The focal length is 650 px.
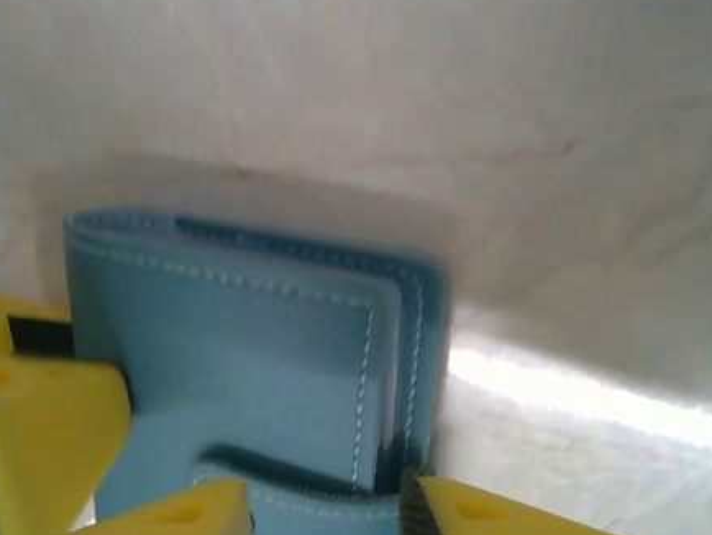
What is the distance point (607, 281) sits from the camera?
10.7 cm

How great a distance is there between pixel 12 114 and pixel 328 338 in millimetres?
95

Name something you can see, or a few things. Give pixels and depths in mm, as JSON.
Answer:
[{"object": "dark strip", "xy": [292, 463], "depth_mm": 122}, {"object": "holder", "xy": [243, 348], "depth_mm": 118}]

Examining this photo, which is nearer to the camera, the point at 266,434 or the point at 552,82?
the point at 552,82

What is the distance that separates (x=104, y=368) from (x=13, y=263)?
0.057 metres

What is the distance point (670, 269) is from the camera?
10.2 cm

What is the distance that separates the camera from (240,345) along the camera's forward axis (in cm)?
11.8

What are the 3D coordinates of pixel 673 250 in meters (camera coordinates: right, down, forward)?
(0.049, -0.003, 0.101)

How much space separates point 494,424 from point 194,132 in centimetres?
8.1

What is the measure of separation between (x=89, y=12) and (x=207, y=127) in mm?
35

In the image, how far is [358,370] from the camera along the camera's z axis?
0.111 meters

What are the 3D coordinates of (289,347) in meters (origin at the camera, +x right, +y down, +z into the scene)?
(-0.012, 0.014, 0.114)

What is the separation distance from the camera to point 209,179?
130 mm

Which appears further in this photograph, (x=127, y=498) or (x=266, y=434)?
(x=127, y=498)

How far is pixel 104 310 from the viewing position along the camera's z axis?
127mm

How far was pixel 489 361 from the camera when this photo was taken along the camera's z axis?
11.9 centimetres

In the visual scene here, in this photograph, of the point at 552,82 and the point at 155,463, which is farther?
the point at 155,463

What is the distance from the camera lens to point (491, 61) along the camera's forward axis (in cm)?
10.2
